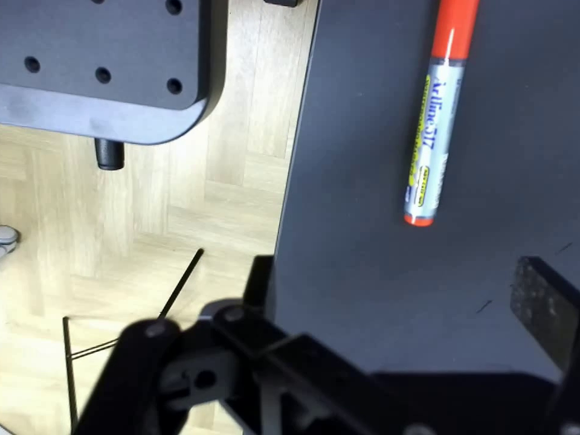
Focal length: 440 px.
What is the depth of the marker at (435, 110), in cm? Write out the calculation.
Real size ~ 1.7 cm
Edge pixels: (421, 108), (454, 114)
Size in pixels = sqrt((454 - 421)**2 + (114 - 108)**2) = 34 px
Distance from the camera = focal length * real size / size in pixels = 440 * 1.7 / 34 = 22.0 cm
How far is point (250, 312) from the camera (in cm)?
11.8
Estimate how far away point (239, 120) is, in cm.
101.1
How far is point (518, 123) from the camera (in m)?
0.249
